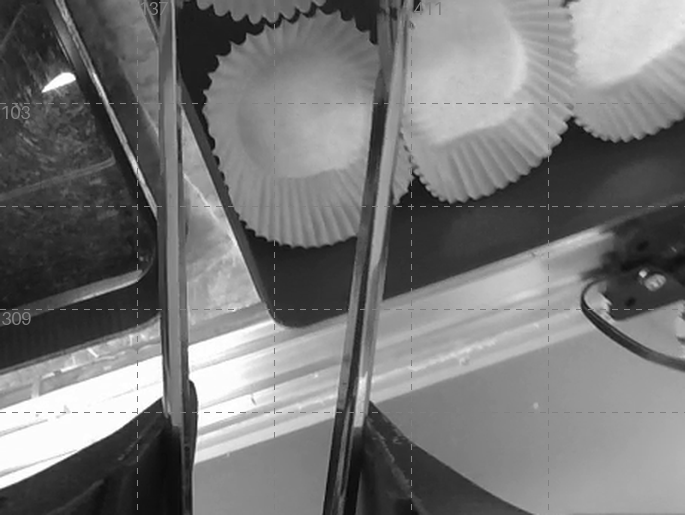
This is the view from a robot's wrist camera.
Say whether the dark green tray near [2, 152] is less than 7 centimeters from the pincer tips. No.
